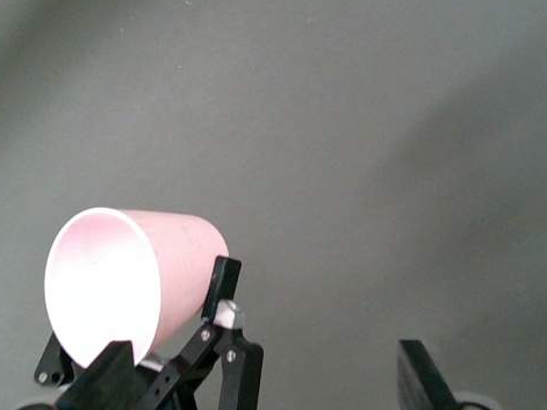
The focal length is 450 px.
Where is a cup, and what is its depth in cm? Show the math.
Position in the image: (134, 278)
Endpoints: (45, 283), (205, 295)
Size in the image = sqrt((205 - 45)**2 + (295 - 283)**2) = 160 px
Actual size ~ 8.4 cm
Distance from the camera = focal length * actual size / size in the image = 450 * 8.4 / 160 = 23.6 cm
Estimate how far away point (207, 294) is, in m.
0.243
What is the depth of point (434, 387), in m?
0.118
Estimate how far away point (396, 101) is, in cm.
57.6
